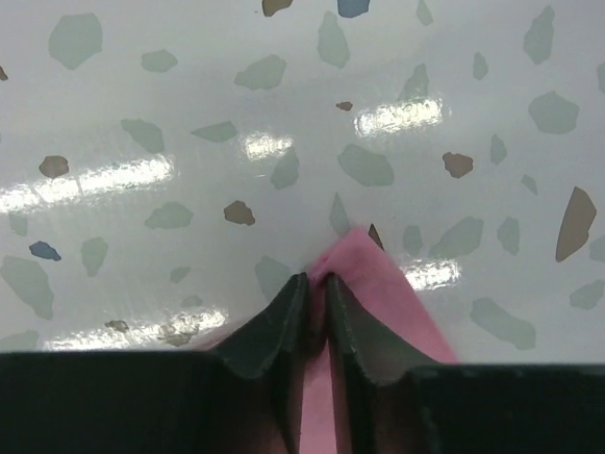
Question: What's the camera depth reading for the point at column 91, row 83 in mm? Just the number.
Answer: 138

Question: What's the camera depth reading for the point at column 600, row 294 in mm? Just the number.
Answer: 151

Question: What's the camera depth reading for the point at column 584, row 66 in mm? Just the number.
Answer: 133

Question: What's the camera depth reading for the point at column 288, row 334 in mm? Just the number.
Answer: 89

